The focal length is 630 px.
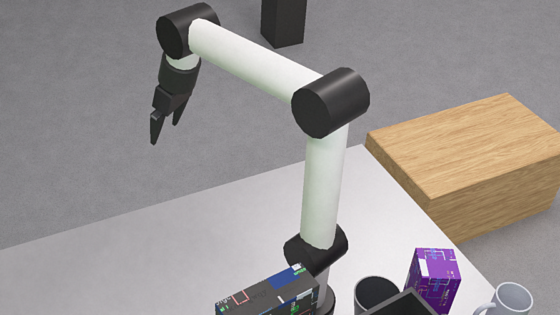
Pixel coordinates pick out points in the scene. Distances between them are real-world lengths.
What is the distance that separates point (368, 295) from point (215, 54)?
1.791 feet

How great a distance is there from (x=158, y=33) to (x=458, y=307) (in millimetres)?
788

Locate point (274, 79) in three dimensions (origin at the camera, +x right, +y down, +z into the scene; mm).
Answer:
(-9, -119, 963)

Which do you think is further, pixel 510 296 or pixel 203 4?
pixel 510 296

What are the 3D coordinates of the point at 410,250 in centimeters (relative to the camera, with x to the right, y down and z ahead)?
(28.3, 20.3, 137.4)

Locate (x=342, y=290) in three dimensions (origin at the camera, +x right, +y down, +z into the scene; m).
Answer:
(0.126, 0.270, 1.281)

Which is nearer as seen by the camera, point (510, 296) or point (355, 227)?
point (510, 296)

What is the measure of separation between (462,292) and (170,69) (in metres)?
0.737

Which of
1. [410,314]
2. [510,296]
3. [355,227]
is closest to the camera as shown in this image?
[410,314]

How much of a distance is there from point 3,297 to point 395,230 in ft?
2.706

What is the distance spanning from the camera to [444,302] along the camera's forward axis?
3.651ft

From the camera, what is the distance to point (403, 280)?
1310 mm

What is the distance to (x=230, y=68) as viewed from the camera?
3.394 ft

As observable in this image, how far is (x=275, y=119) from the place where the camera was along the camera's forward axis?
2929 millimetres

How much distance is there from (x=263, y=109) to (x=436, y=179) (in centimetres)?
105.8

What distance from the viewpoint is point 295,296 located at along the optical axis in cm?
101.5

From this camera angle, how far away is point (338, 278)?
4.282 ft

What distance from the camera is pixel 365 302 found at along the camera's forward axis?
1231 millimetres

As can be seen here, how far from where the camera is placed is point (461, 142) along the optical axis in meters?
2.339

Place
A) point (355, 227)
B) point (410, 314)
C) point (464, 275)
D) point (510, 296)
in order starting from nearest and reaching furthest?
point (410, 314) < point (510, 296) < point (464, 275) < point (355, 227)

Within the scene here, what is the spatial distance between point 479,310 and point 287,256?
0.372 m

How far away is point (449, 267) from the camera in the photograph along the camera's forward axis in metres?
1.090
